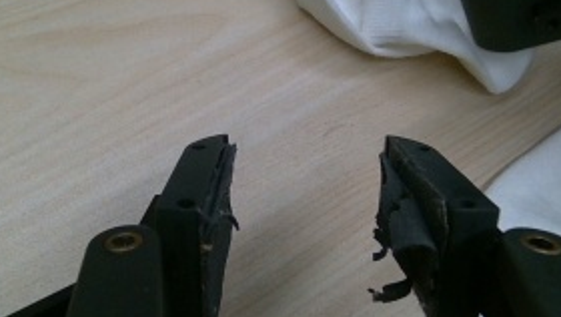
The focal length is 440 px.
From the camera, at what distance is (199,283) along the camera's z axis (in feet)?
0.215

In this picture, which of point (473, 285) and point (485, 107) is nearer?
point (473, 285)

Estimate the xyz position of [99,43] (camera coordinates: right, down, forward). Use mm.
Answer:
(-62, -39, 147)

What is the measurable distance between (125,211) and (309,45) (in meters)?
0.089

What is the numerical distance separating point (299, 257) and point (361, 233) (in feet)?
0.069

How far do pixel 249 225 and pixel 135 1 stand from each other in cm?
9.4

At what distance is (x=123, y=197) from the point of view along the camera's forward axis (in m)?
0.125

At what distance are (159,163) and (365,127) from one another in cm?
7.0

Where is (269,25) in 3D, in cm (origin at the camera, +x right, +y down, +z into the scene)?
(-0.4, -5.0, 16.4)

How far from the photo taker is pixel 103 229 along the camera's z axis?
12.0cm

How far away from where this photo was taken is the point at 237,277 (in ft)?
0.396

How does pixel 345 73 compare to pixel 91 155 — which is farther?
pixel 345 73

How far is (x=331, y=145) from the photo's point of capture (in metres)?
0.145

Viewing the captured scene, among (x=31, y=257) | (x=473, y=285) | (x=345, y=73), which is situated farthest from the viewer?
(x=345, y=73)

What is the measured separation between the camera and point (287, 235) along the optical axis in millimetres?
129

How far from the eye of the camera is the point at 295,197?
135 mm

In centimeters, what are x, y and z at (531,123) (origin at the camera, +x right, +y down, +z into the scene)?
(9.5, -1.3, 16.6)

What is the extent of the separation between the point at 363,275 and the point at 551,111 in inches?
4.17

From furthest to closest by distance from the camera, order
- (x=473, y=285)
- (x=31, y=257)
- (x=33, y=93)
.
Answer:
1. (x=33, y=93)
2. (x=31, y=257)
3. (x=473, y=285)

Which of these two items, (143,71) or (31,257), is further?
(143,71)

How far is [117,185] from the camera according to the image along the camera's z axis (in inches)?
4.97

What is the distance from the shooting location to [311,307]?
0.396ft
